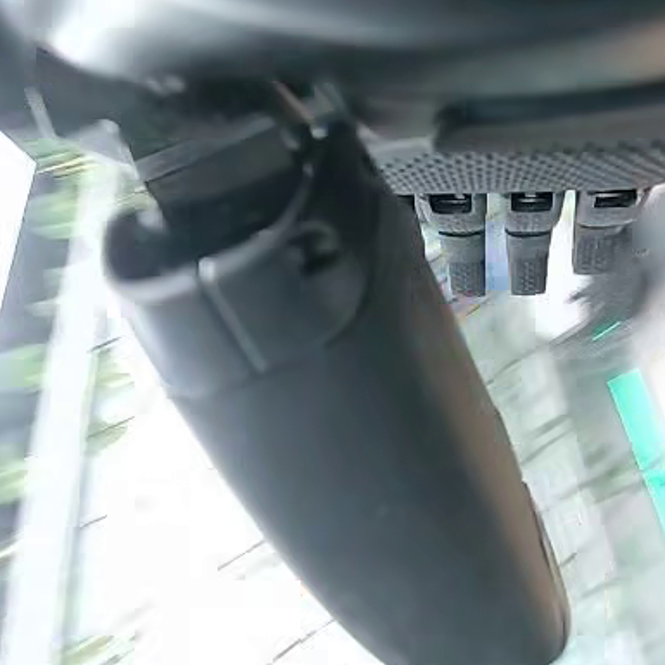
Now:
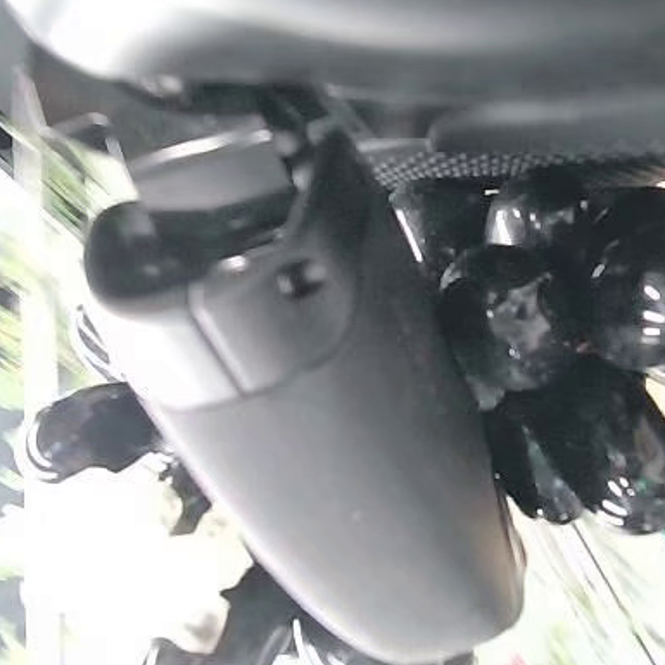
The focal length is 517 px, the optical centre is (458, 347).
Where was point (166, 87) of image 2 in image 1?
on the gripper
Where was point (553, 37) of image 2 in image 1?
moved
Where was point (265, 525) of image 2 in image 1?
moved
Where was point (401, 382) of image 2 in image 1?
moved
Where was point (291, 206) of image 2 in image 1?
moved
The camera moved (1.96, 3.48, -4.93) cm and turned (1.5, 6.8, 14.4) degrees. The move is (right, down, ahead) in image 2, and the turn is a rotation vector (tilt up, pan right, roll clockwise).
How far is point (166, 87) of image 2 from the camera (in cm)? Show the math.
Match in image 1: it moves with the camera, so can't triangulate
Depth by eye ~ 4.4 cm
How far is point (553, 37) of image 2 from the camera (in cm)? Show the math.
Match in image 1: it moved, so can't triangulate
Depth by eye ~ 4.2 cm
